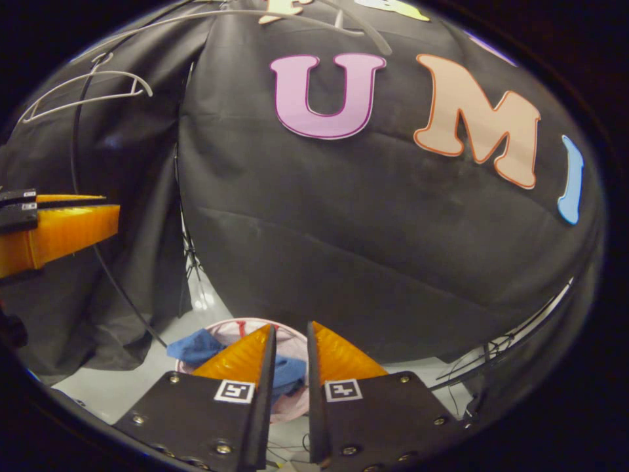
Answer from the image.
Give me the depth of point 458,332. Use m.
Around 0.514 metres
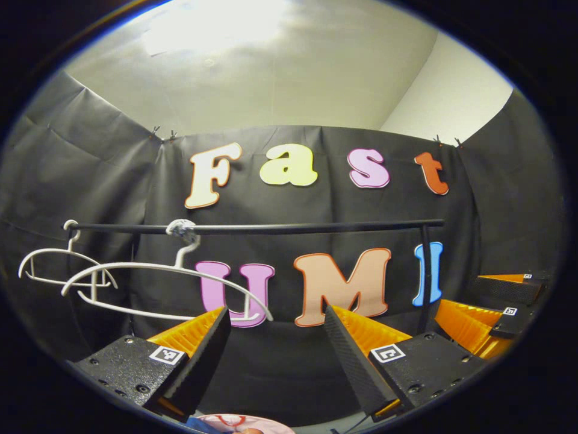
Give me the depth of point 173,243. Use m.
Around 0.670 metres
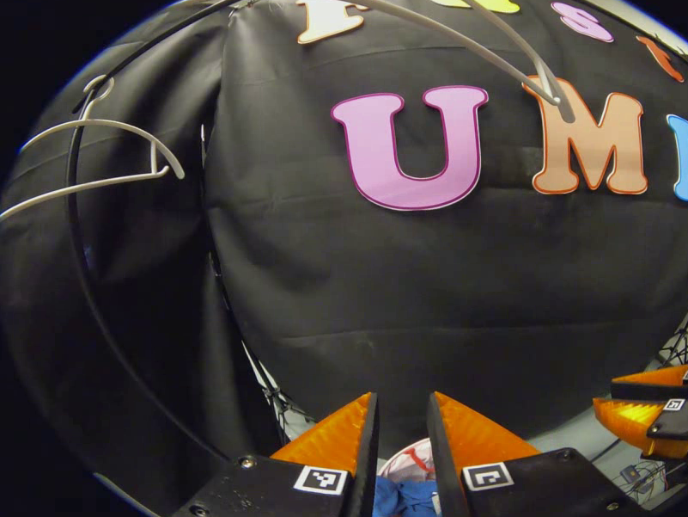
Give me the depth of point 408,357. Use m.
Around 0.563 metres
